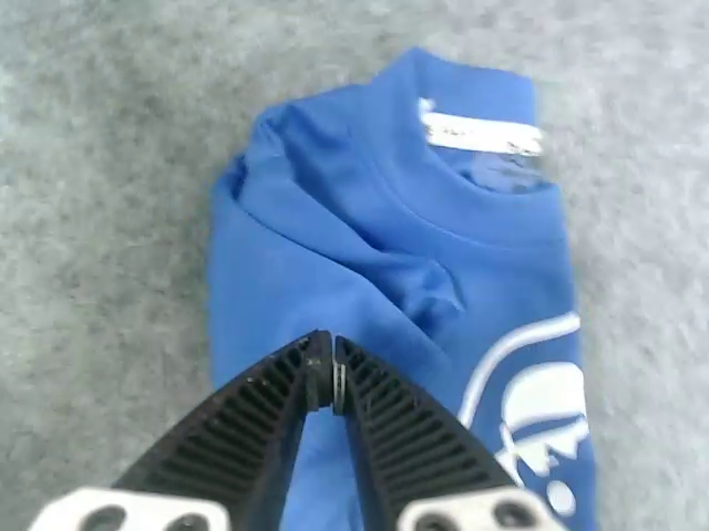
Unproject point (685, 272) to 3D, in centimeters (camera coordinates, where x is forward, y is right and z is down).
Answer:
(20.9, 13.3, 0.3)

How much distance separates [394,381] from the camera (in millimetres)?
110

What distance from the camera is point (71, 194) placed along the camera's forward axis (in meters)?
0.167

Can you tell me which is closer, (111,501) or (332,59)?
(111,501)

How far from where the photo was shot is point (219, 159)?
0.172 metres

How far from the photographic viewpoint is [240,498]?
0.079 metres

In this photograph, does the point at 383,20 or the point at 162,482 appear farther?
the point at 383,20

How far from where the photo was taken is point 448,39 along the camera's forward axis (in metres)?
0.177

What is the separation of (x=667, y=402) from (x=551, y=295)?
0.276ft

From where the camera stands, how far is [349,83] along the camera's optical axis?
17.4 centimetres

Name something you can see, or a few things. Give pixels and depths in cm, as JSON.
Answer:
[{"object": "white neck label", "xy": [482, 134], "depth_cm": 16.9}, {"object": "blue shirt", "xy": [487, 220], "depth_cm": 17.5}]

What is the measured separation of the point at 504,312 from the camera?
0.619 ft

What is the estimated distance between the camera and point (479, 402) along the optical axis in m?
0.195

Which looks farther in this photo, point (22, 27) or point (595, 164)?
point (595, 164)

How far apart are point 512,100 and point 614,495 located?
178mm

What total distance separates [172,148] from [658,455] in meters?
0.238

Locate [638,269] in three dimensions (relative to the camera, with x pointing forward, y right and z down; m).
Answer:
(0.205, 0.112, 0.001)

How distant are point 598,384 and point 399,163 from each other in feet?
0.430
